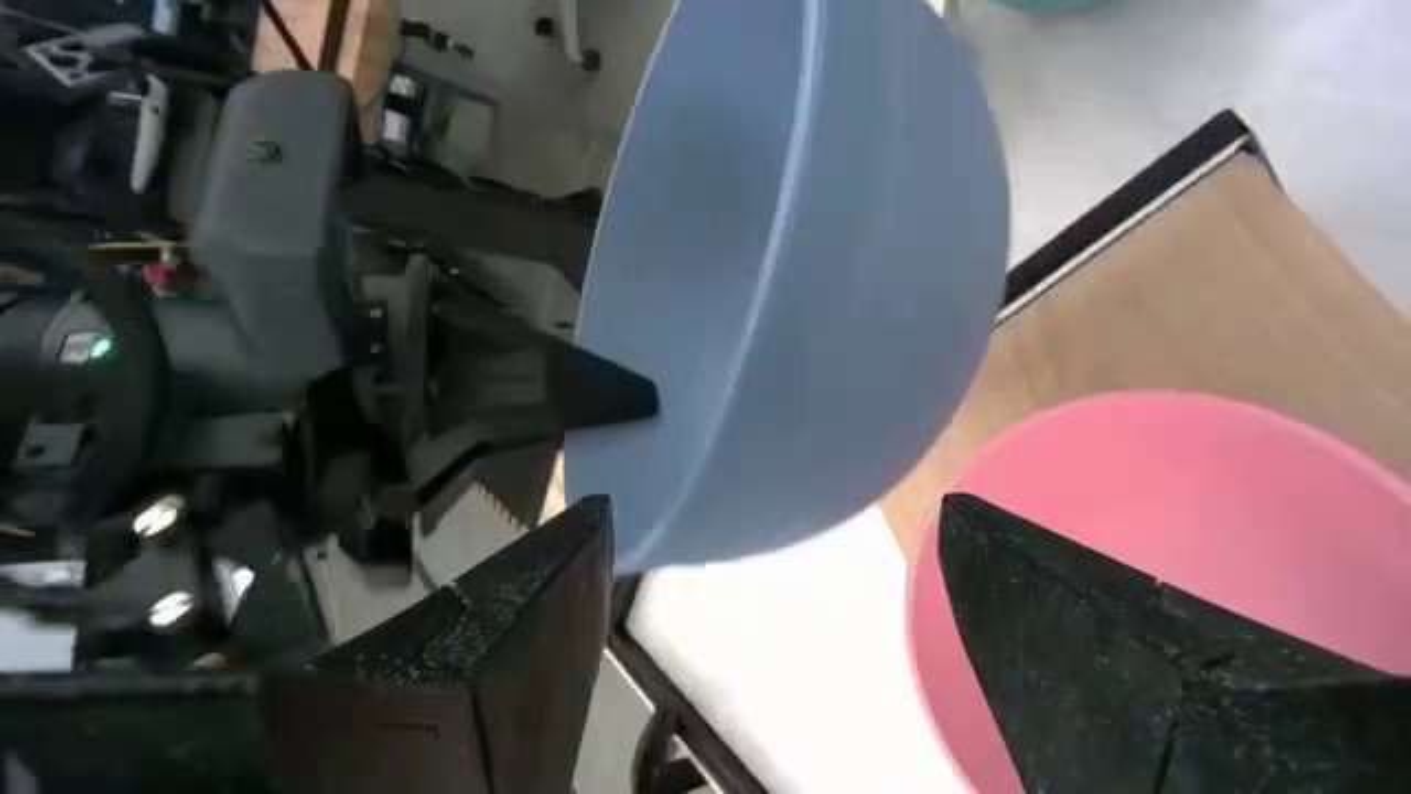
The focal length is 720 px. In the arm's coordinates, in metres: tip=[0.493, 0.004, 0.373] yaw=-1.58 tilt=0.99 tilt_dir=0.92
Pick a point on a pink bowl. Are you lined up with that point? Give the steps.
Pink bowl: at (1218, 495)
Where the gripper would land if lowered straight down: (1222, 529)
Offset right in the picture ≈ 0.004 m
Offset up in the picture ≈ 0.010 m
Picture right, in the arm's axes = (cos(yaw), sin(yaw)) = (cos(-1.58), sin(-1.58)) = (-0.009, -1.000)
Picture up, in the arm's axes = (-sin(yaw), cos(yaw)) = (1.000, -0.009)
Move = offset right · picture right + offset up · picture up = 0.004 · (-0.009, -1.000) + 0.010 · (1.000, -0.009) = (0.010, -0.004) m
New position = tip + move = (0.493, 0.004) + (0.010, -0.004) = (0.503, 0.000) m
Distance to move = √(0.010² + (-0.004)²) = 0.011 m
Lined up (within 0.02 m)? 0.011 < 0.02, so yes
